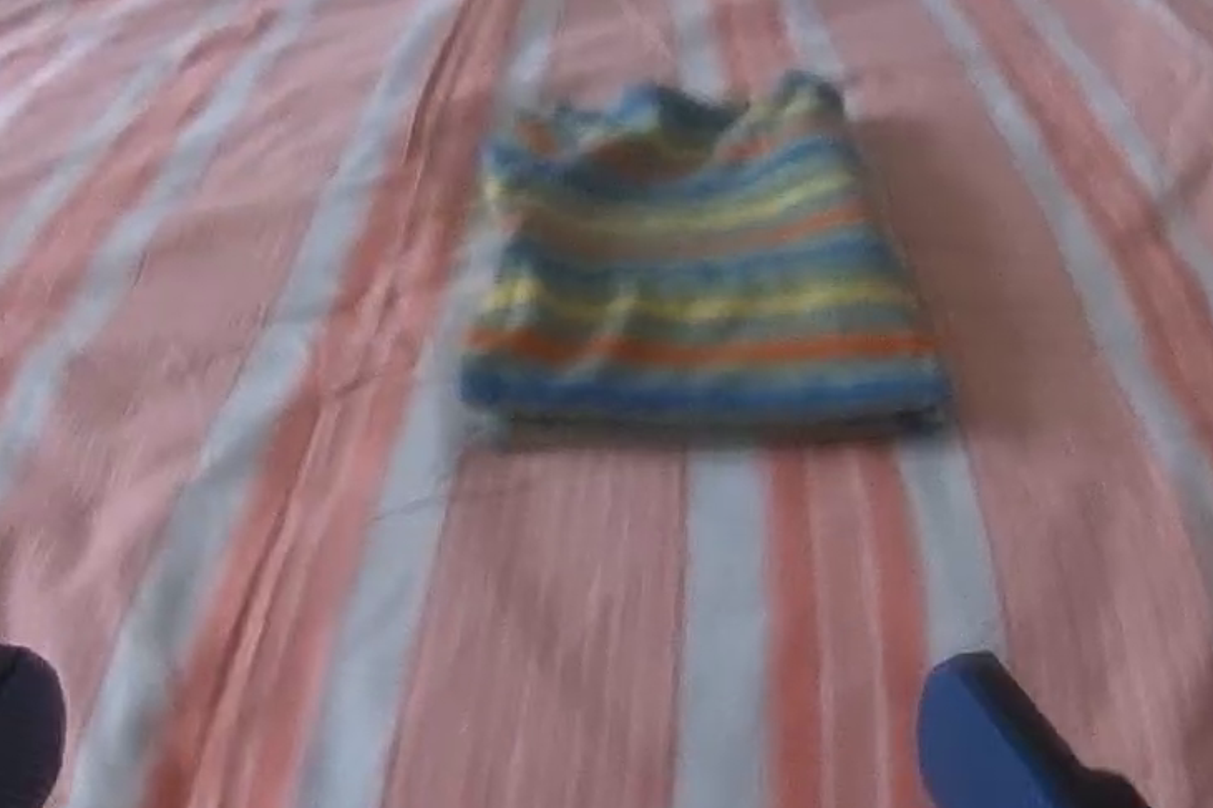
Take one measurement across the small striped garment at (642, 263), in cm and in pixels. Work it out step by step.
Real span ~ 16.8 cm
Edge pixels: (491, 273), (897, 247)
Span in the image = sqrt((897 - 491)**2 + (273 - 247)**2) = 407 px
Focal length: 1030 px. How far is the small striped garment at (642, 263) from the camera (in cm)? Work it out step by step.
Distance from the camera = focal length * real span / span in the image = 1030 * 16.8 / 407 = 42.5 cm
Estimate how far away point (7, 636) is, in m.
0.32
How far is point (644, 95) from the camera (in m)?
0.52
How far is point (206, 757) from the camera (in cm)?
28.7
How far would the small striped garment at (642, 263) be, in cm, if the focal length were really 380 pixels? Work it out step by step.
Distance from the camera = focal length * real span / span in the image = 380 * 16.8 / 407 = 15.7 cm
